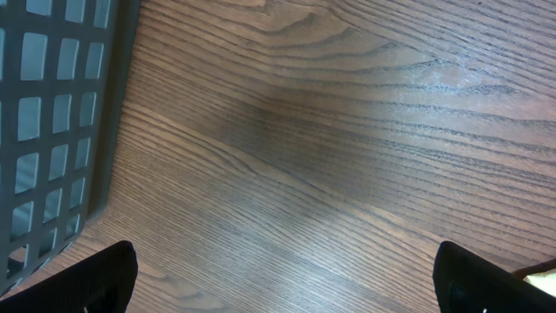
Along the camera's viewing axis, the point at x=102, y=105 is 9.0 inches out.
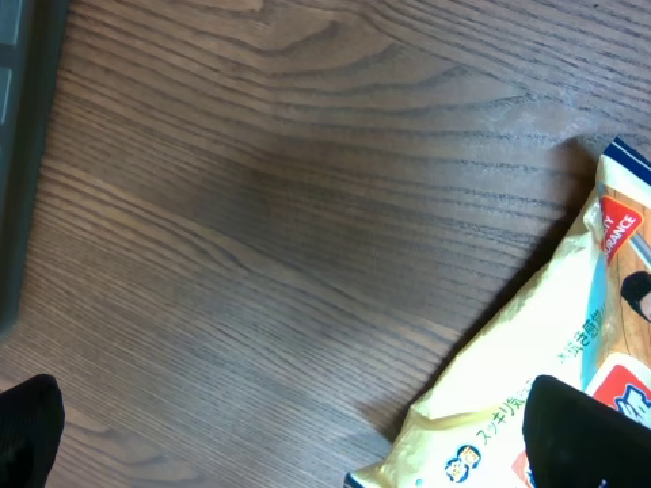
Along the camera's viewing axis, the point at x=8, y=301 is 10.3 inches out.
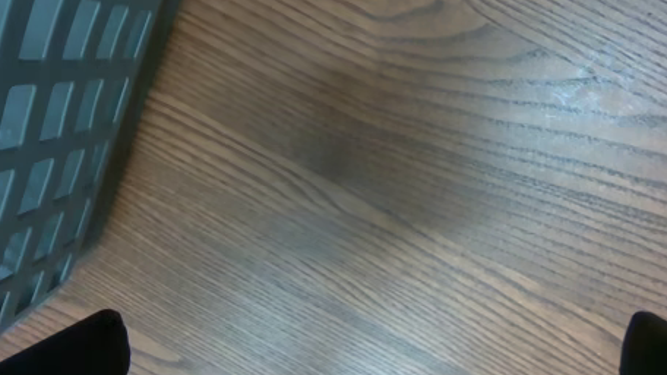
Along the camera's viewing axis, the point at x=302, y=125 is 11.4 inches out.
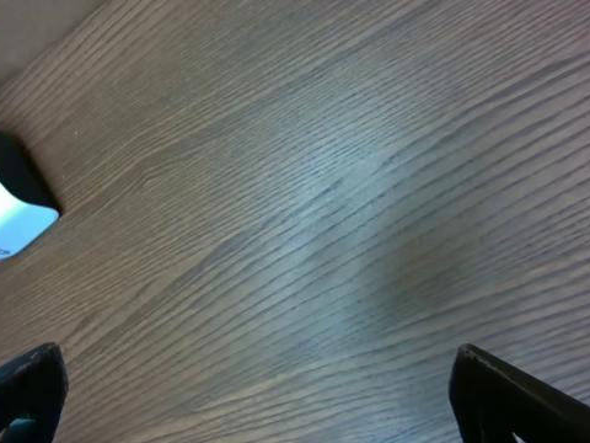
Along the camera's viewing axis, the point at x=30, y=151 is 14.8 inches out.
